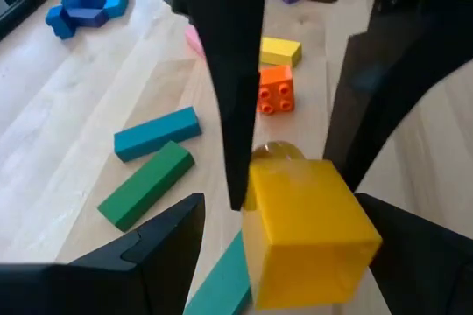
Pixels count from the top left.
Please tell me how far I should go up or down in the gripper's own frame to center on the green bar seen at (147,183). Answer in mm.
Down by 31 mm
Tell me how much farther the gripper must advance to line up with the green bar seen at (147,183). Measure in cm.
9.2 cm
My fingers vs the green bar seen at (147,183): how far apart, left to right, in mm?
Left by 86 mm
